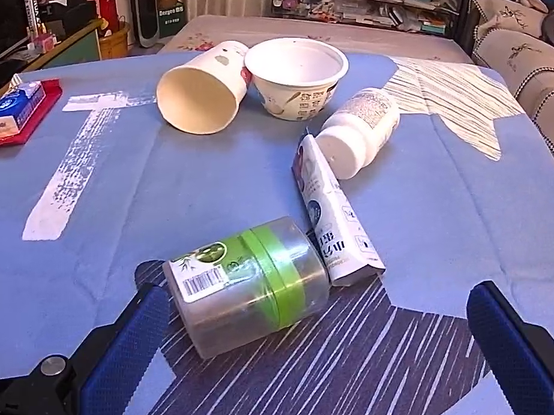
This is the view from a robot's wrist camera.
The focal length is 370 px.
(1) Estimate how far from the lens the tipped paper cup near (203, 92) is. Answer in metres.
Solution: It's 0.298 metres away.
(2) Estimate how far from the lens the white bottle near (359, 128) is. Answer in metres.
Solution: It's 0.268 metres away.
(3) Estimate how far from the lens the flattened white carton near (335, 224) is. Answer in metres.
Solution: It's 0.223 metres away.
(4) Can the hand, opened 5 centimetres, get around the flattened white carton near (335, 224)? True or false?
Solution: true
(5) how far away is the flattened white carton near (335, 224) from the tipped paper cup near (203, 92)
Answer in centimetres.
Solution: I get 16.7 centimetres.
